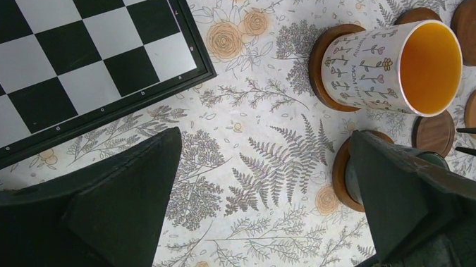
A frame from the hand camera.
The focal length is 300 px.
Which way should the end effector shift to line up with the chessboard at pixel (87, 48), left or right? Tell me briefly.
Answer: For the chessboard, it's left.
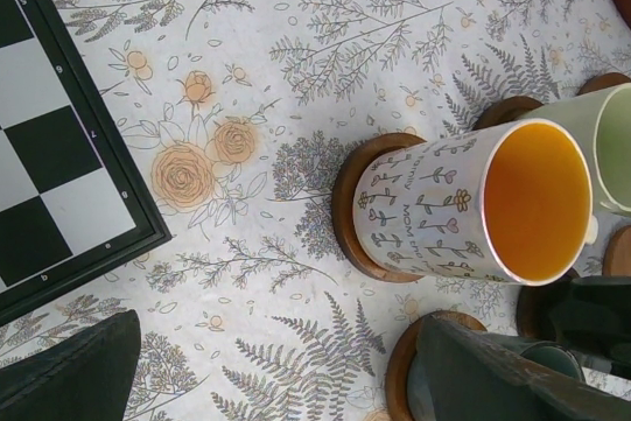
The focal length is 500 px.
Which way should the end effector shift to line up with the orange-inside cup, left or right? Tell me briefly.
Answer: For the orange-inside cup, it's right.
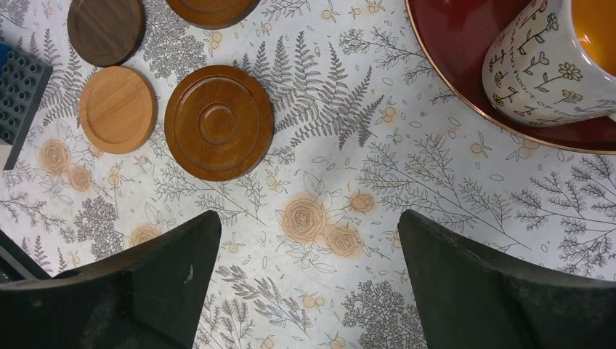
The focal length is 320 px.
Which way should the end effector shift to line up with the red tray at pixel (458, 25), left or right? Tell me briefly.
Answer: For the red tray, it's right.
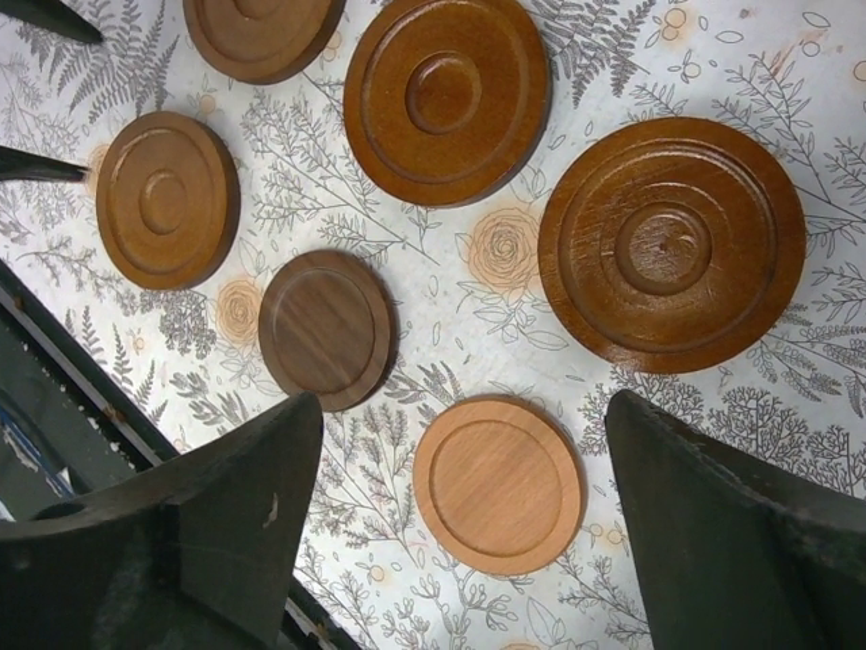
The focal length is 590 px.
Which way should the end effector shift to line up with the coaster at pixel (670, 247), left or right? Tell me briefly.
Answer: For the coaster at pixel (670, 247), it's right.
